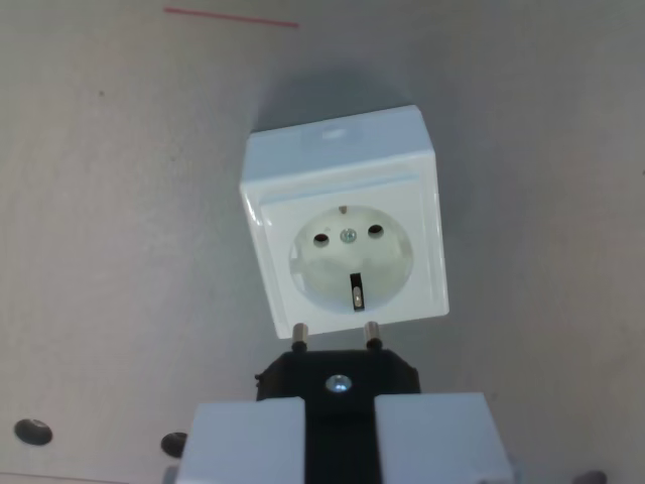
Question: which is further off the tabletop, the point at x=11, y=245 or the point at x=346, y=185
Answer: the point at x=346, y=185

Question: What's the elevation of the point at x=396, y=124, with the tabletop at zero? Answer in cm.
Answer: about 1.8 cm

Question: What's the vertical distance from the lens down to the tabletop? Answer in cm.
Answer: about 21.8 cm

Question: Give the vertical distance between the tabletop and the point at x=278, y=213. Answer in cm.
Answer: about 4.9 cm

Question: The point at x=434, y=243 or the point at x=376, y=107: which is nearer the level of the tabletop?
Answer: the point at x=376, y=107

